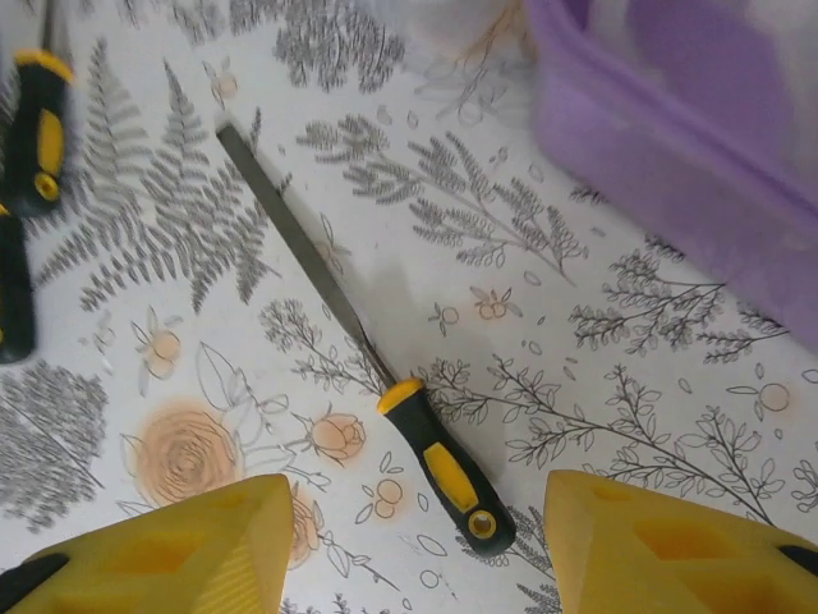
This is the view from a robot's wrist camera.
Q: Suppose the image is cut down the middle and the two halves trade places. Would the purple box at x=685, y=152 then sit in the left-hand half? Answer in JSON.
A: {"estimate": "yes"}
Q: Could the gripper sweep through the whole left half of the photo and hit the purple box at x=685, y=152? Answer in JSON.
A: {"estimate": "no"}
